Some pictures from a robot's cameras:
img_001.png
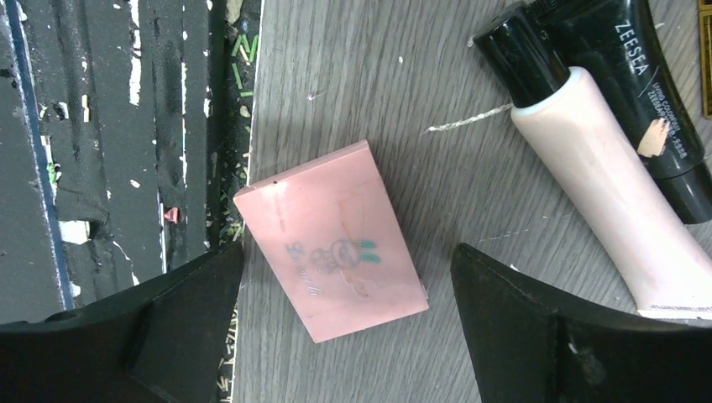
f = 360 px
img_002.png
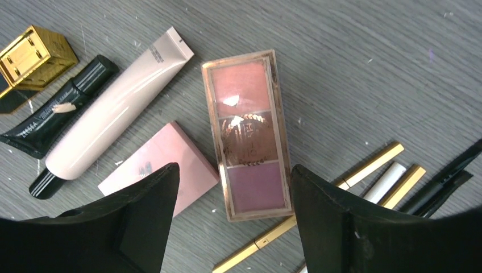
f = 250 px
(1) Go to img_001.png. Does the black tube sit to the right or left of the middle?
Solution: right
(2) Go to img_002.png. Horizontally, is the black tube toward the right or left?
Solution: left
